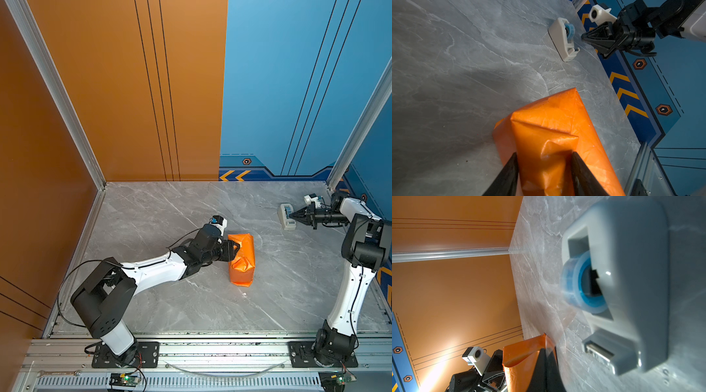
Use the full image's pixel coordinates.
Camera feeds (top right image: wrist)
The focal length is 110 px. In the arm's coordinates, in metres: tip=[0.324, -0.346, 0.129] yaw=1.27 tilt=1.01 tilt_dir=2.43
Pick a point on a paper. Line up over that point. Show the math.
Paper: pixel (553, 127)
Spot straight below the gripper: (544, 159)
Offset right in the image ≈ -0.001 m
Offset up in the image ≈ 0.023 m
Image right, in the arm's axes = (cos(yaw), sin(yaw)) = (cos(1.27), sin(1.27)) = (0.296, 0.955)
Image up, in the arm's axes = (-sin(yaw), cos(yaw)) = (-0.955, 0.296)
Move = offset right × image right + offset up × image up = -0.001 × (0.296, 0.955) + 0.023 × (-0.955, 0.296) = (-0.022, 0.006) m
New position = tip + move = (0.324, -0.346) + (-0.022, 0.006) = (0.302, -0.340) m
Length of the move = √((-0.022)² + 0.006²) = 0.023 m
Lined up before the move (within 0.02 m)? 0.023 ≥ 0.02, so no
